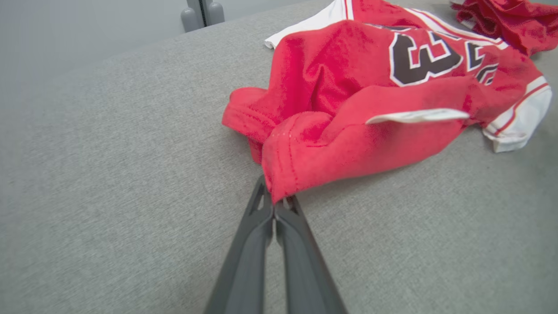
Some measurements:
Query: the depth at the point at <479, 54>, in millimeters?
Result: 182 mm
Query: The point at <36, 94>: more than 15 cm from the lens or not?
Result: yep
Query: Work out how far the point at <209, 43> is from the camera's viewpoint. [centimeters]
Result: 26.9 cm
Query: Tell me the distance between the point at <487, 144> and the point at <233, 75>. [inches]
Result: 10.4 in
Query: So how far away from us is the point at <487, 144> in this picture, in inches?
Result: 8.2 in
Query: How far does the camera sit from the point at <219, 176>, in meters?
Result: 0.175 m
